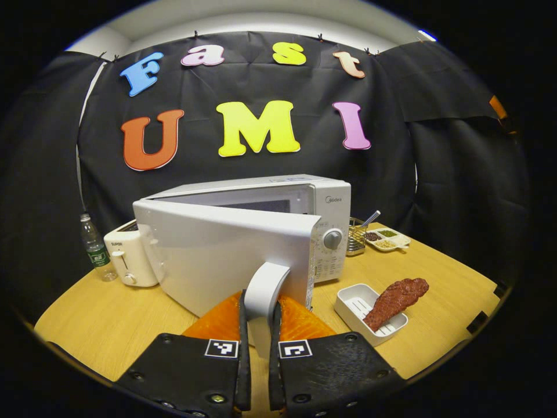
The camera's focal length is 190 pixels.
1. What is the depth value of the point at (364, 265), in millimetres? No need to be exact.
435 mm
2. What is the depth value of the point at (159, 325), in millimetres? No need to be exact.
225 mm
3. What is the depth value of the point at (271, 163), in millimetres? No need to be exact.
770 mm
4. What is the depth value of the point at (340, 265), in millimetres? No need to be exact.
368 mm
5. What is the depth value of the point at (334, 270), in millimetres? No need to be exact.
369 mm
6. What is the depth value of the point at (392, 105), in millimetres? No need to be exact.
723 mm
7. What's the z-distance of the point at (176, 133) from the camera, in millimetres? No need to be exact.
633 mm
8. Tell me the distance between the point at (340, 265) and the point at (364, 265). Use millimetres. No need to be exact.
121 mm
